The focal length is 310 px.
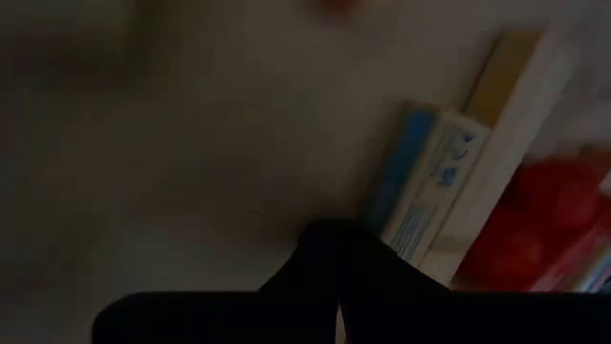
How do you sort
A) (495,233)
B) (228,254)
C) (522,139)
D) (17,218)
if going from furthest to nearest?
(495,233) > (522,139) > (228,254) > (17,218)

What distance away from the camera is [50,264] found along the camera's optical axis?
0.07 meters

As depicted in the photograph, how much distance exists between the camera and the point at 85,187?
0.210ft

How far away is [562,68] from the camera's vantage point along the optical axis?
10.3cm

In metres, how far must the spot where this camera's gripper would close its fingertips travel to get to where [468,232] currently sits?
0.05

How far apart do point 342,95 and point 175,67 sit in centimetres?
4.0

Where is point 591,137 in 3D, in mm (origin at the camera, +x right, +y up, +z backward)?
(133, 18, -144)

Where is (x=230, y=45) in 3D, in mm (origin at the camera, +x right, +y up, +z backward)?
(-17, 28, -66)

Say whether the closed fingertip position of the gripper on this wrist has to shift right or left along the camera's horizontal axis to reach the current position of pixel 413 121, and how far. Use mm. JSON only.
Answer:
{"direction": "right", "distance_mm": 22}

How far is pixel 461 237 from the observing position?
0.11 m

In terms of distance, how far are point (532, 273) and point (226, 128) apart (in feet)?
0.43

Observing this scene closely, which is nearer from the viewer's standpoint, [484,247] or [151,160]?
[151,160]

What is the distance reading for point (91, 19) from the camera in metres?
0.06

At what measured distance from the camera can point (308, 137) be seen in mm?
81

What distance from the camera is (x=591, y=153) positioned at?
0.15m

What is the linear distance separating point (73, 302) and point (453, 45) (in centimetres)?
12.3

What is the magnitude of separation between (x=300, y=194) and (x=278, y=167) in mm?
11

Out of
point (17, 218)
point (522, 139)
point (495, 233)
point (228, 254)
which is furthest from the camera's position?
point (495, 233)

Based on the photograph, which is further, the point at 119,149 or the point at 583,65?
the point at 583,65

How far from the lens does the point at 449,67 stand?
9.4 centimetres

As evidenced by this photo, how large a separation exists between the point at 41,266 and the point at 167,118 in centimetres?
4.3

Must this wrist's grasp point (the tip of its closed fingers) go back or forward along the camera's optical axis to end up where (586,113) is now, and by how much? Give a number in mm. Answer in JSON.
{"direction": "forward", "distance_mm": 26}

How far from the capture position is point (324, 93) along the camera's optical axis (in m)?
0.08

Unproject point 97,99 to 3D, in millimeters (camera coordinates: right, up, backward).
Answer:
(-42, 15, -61)

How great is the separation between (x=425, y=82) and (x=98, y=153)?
3.39 inches

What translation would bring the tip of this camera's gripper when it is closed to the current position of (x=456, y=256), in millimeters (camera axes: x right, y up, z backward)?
(46, -12, -7)
